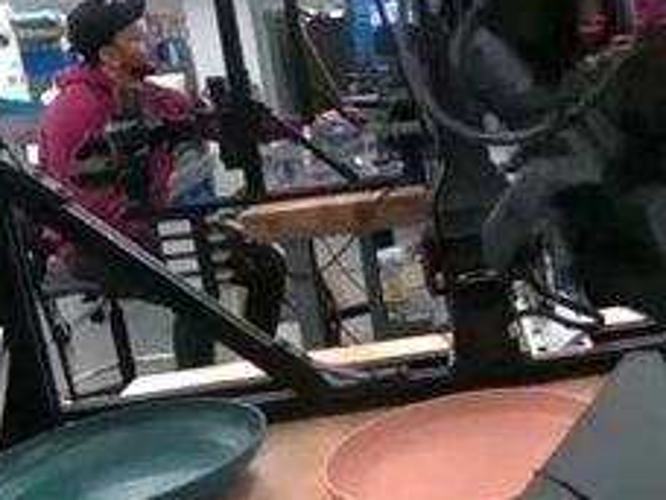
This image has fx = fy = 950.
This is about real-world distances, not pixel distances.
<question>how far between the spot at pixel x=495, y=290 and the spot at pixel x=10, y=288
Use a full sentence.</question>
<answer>A straight line from the spot at pixel x=495, y=290 to the spot at pixel x=10, y=288 would be 38 centimeters long.</answer>
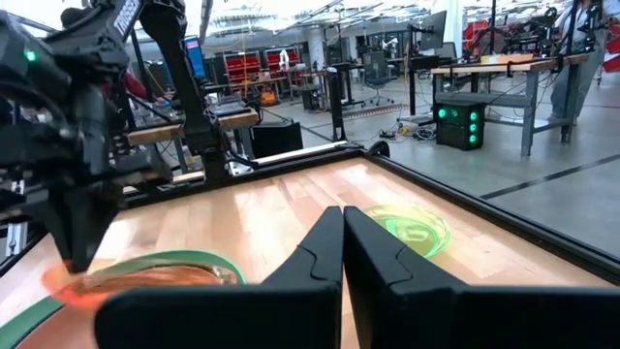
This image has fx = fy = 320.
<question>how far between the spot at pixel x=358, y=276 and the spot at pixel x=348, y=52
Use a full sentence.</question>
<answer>A straight line from the spot at pixel x=358, y=276 to the spot at pixel x=348, y=52 would be 539 centimeters long.</answer>
